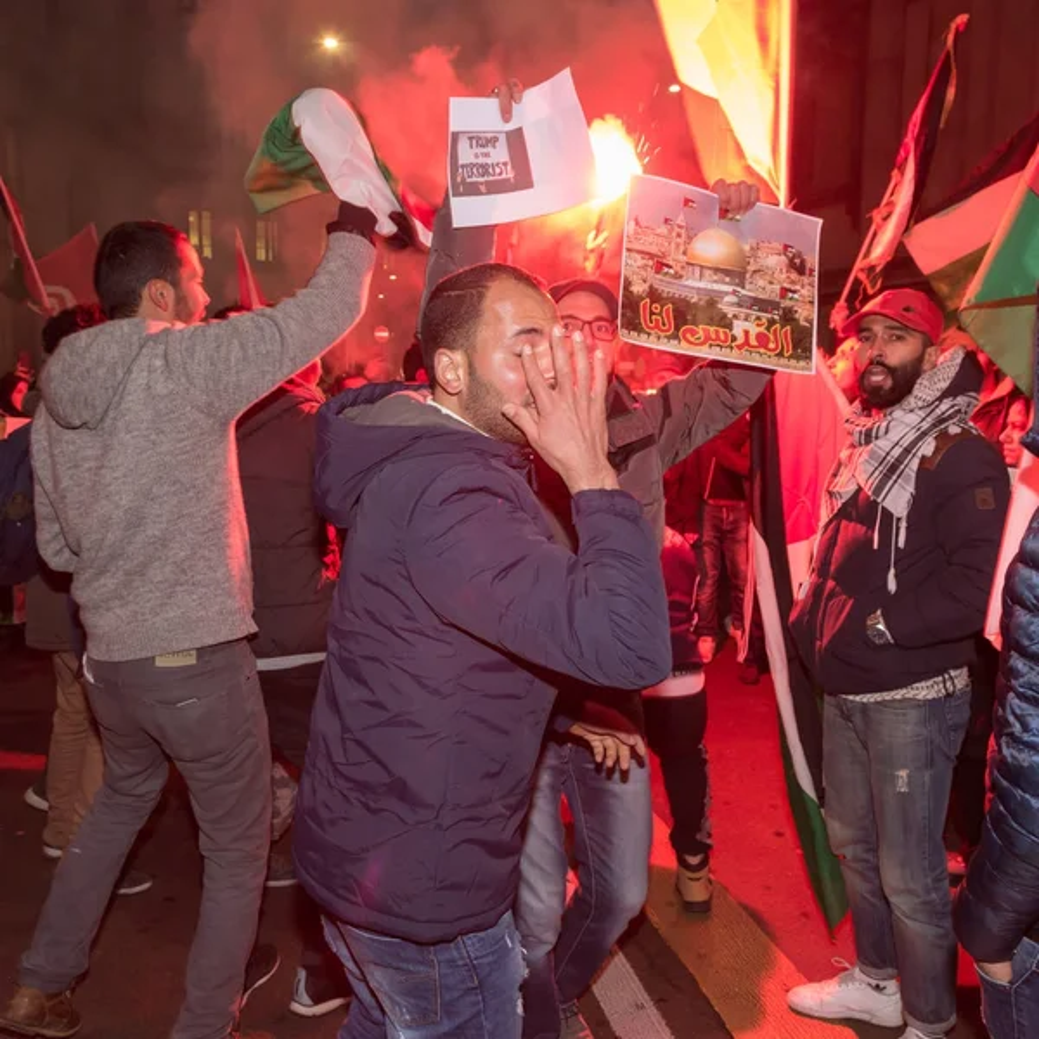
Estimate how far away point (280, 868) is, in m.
4.668
